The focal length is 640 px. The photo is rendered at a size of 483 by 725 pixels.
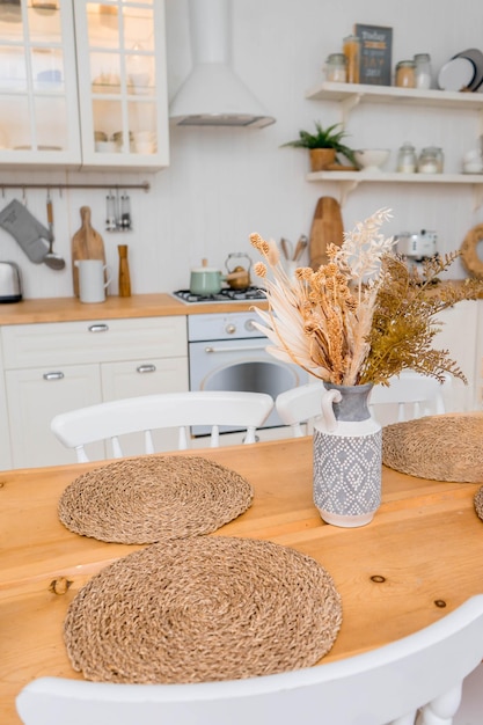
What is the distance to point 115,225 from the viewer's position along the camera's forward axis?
3.06 meters

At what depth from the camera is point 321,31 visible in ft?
10.6

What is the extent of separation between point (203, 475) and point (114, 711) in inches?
28.2

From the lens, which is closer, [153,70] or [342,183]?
[153,70]

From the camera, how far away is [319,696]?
461mm

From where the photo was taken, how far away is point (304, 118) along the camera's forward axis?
328cm

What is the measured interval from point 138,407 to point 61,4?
6.37 ft

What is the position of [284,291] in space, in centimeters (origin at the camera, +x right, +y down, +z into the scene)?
(6, -10, 93)

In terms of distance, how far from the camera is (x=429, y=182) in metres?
3.47

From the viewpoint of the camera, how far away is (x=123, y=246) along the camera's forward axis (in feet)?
9.97

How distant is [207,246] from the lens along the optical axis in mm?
3242

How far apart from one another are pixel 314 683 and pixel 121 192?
288cm

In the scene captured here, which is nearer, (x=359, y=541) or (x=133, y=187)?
(x=359, y=541)

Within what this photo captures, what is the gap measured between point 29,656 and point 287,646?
28cm

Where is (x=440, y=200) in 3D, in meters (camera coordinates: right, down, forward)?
(1.13, -0.92, 3.62)

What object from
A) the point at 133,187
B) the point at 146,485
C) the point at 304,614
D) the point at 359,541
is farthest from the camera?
the point at 133,187

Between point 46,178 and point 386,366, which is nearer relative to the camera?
point 386,366

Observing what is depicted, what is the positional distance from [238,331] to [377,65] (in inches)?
65.1

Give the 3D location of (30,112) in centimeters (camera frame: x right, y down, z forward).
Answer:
(-86, -102, 259)

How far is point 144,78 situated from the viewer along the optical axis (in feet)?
8.97

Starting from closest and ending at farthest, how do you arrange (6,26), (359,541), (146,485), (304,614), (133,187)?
(304,614) → (359,541) → (146,485) → (6,26) → (133,187)

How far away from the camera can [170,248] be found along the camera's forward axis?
319cm

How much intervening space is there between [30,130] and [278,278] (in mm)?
2074
